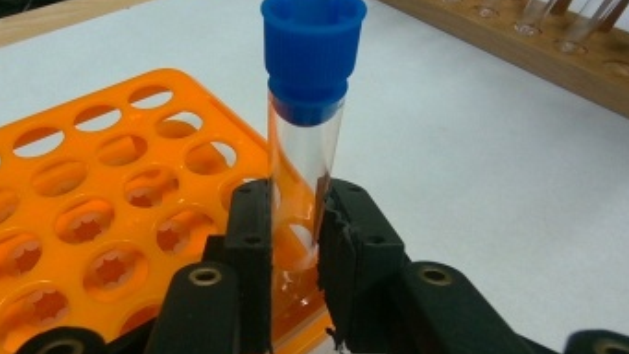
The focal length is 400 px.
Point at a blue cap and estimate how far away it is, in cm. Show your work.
Location: (314, 13)
Edge pixels: (264, 55), (355, 55)
Size in pixels = 355 - 264 = 91 px
True size ≈ 1.3 cm
Depth = focal length · true size / size in pixels = 400 · 1.3 / 91 = 5.7 cm
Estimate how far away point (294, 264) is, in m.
0.10
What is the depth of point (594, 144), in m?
0.21
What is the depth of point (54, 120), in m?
0.15
